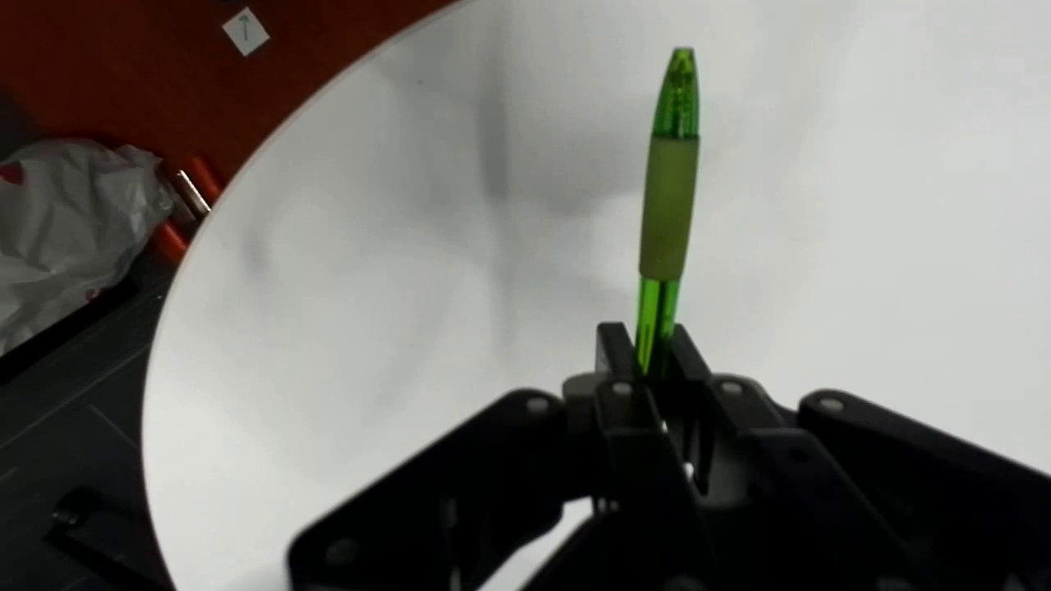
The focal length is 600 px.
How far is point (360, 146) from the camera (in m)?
0.253
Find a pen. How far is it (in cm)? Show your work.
Location: (673, 140)
Edges: (643, 209), (691, 214)
Span in pixels = sqrt((691 - 643)^2 + (214 - 209)^2) = 48 px
Physical span: about 1.0 cm
Distance = focal length * physical span / span in pixels = 600 * 1.0 / 48 = 12.5 cm
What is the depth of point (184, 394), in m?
0.300
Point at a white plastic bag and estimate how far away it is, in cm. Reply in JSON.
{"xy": [85, 199], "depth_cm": 87.3}
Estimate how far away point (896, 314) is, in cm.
28.2
